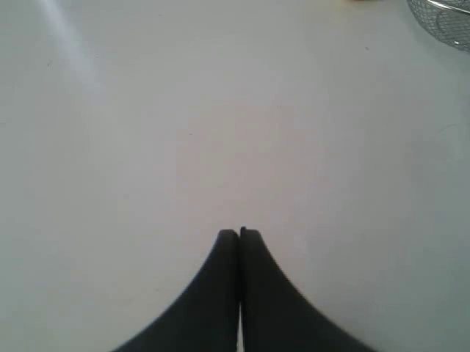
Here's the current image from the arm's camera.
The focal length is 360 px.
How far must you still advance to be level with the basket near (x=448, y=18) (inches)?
About 10.8 in along the axis.
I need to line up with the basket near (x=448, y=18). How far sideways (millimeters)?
For the basket near (x=448, y=18): 203 mm right.
